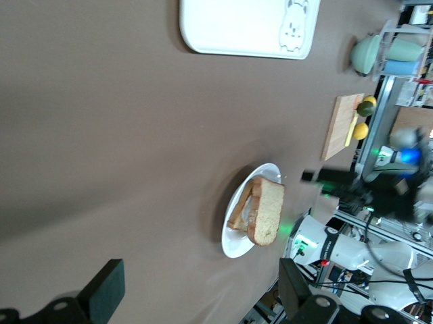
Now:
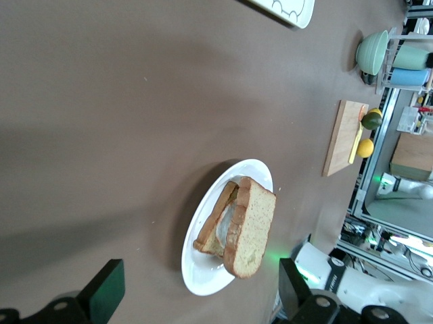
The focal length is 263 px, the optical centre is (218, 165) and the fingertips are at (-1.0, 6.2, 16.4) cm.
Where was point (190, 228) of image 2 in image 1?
[226, 213]
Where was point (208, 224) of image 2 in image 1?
[236, 210]
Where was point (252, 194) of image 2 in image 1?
[263, 187]
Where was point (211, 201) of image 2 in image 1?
[238, 194]
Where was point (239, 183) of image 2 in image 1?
[254, 181]
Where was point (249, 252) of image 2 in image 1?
[265, 227]
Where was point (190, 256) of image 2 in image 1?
[226, 232]
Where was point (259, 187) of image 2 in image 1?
[269, 182]
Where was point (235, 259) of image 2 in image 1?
[255, 233]
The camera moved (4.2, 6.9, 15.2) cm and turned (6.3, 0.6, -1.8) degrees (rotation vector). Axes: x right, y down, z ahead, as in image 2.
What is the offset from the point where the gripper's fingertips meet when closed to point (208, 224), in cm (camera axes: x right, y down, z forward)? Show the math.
Match in image 1: (236, 210)
Lens distortion: small
With the camera's turn undone = (236, 210) rotated by (-6.3, -0.6, 1.8) degrees = (232, 241)
Disparity in x = 232 − 208 = 24 px
Pixels from centre = 232 − 218 = 14 px
Depth = (focal length × move right − pixels from centre × move ahead) ÷ disparity = (263 × 4.2 − 14 × 15.2) ÷ 24 = (1104.6 − 212.8) ÷ 24 = 891.8 ÷ 24 = 37.2 cm
Right of the camera = (x − centre x) × depth ÷ focal length = (208 − 218) × 37.2 ÷ 263 = -1.4 cm
Down from the camera = (y − centre y) × depth ÷ focal length = (224 − 165) × 37.2 ÷ 263 = 8.3 cm
Offset = (right, down, depth) − fingertips = (-1.4, 8.3, 37.2) − (-1.0, 6.2, 16.4) = (-0.4, 2.1, 20.8) cm
If I closed now, would that point be between the fingertips? no
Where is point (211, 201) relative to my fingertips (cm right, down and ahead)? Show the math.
Match in image 1: (238, 194)
Lens distortion: small
With the camera's turn undone = (238, 194) rotated by (-6.3, -0.6, 1.8) degrees = (234, 224)
Disparity in x = 234 − 211 = 23 px
Pixels from centre = 234 − 218 = 16 px
Depth = (focal length × move right − pixels from centre × move ahead) ÷ disparity = (263 × 4.2 − 16 × 15.2) ÷ 23 = (1104.6 − 243.2) ÷ 23 = 861.4 ÷ 23 = 37.5 cm
Right of the camera = (x − centre x) × depth ÷ focal length = (211 − 218) × 37.5 ÷ 263 = -1.0 cm
Down from the camera = (y − centre y) × depth ÷ focal length = (201 − 165) × 37.5 ÷ 263 = 5.1 cm
Offset = (right, down, depth) − fingertips = (-1.0, 5.1, 37.5) − (-1.0, 6.2, 16.4) = (0.0, -1.1, 21.1) cm
If I closed now, would that point be between the fingertips? no
